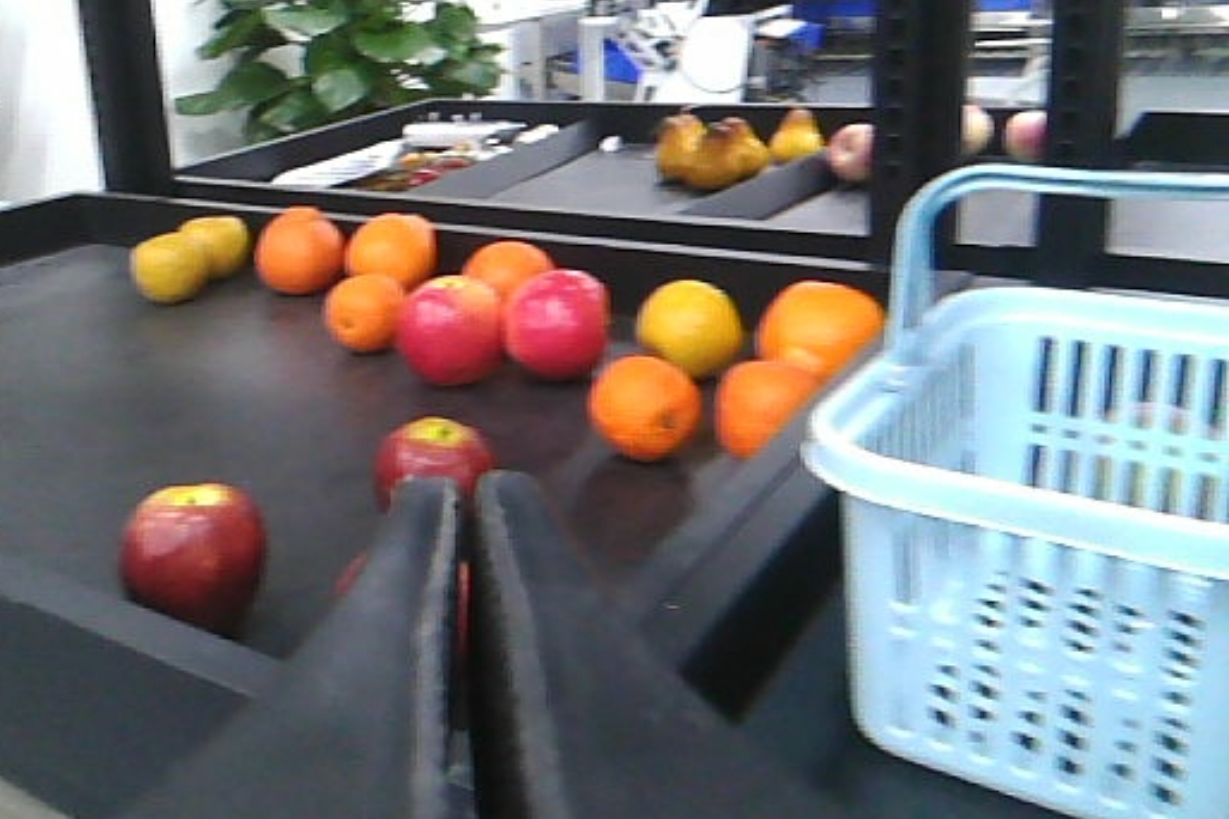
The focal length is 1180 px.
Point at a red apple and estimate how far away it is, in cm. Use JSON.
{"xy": [192, 540], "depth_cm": 62.4}
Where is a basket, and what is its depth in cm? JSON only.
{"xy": [1024, 460], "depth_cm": 67.8}
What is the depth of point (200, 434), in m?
0.938
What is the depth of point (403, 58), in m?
2.830
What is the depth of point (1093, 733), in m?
0.458
